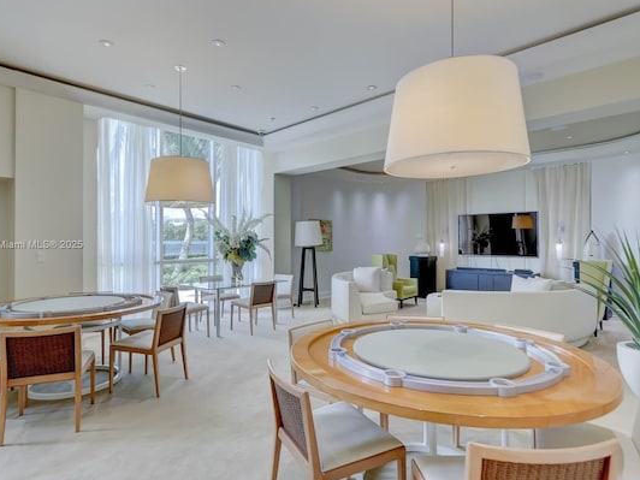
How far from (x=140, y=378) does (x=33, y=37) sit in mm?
3092

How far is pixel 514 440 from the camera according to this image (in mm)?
2441

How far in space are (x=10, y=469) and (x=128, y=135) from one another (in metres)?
4.53

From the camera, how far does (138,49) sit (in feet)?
11.2

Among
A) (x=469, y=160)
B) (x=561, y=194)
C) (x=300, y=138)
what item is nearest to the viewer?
(x=469, y=160)

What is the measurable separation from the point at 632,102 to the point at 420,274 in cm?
537

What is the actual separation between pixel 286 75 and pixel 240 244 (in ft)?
7.40

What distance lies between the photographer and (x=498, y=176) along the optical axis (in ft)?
26.8

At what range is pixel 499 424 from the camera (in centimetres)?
112

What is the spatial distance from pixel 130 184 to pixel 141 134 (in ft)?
2.57

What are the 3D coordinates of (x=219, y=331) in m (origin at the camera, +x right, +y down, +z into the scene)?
(-1.37, 1.25, 5.16)

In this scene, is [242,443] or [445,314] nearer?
[242,443]

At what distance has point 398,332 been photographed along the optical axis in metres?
2.10

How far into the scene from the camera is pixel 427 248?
28.0 ft

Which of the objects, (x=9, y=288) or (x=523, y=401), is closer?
(x=523, y=401)

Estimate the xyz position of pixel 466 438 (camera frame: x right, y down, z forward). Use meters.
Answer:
(0.94, 1.28, 2.46)

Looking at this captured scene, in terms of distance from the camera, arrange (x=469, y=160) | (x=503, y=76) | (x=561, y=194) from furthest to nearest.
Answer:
(x=561, y=194) → (x=469, y=160) → (x=503, y=76)

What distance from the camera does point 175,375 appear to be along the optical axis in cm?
358

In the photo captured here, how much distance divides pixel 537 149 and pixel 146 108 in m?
6.48

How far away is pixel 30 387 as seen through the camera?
10.4 feet

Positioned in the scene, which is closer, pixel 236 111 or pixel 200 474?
pixel 200 474

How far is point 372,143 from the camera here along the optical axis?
5431 millimetres

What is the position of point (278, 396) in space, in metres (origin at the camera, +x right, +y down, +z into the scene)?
(-0.18, 0.67, 1.61)
